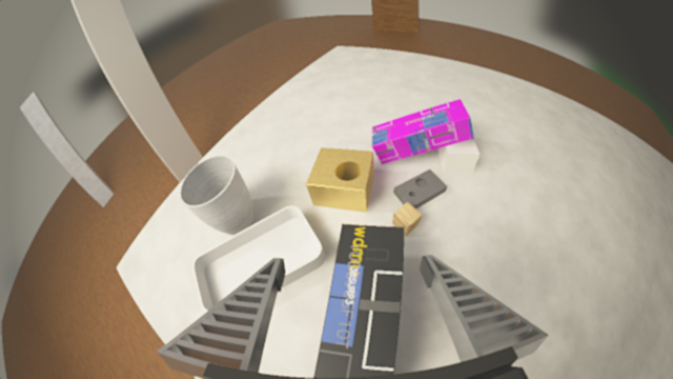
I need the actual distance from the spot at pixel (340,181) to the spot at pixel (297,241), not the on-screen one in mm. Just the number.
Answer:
107
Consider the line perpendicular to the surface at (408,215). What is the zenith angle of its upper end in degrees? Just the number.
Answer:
0
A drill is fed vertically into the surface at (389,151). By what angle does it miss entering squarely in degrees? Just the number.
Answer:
90
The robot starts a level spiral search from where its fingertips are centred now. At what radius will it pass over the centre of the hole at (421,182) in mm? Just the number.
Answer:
214
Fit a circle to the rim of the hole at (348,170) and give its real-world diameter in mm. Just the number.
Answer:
38
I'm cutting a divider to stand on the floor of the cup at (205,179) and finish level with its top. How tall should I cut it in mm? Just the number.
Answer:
100
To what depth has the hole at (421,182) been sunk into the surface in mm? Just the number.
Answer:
7
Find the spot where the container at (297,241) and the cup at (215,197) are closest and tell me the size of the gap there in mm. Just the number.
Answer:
13
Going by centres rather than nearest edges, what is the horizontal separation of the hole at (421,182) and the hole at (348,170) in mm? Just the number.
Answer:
112
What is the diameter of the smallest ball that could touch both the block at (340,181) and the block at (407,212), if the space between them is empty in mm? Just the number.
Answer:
43
